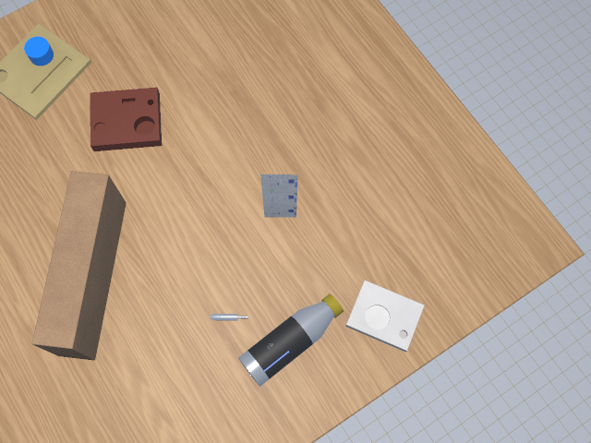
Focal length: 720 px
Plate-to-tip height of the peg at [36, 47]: 0.9 inches
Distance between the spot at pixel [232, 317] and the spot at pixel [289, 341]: 3.6 inches
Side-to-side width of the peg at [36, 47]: 1.4 inches
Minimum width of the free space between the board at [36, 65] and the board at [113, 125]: 1.7 inches
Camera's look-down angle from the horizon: 72°
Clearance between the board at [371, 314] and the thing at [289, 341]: 0.5 inches
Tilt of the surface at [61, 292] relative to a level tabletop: 0°
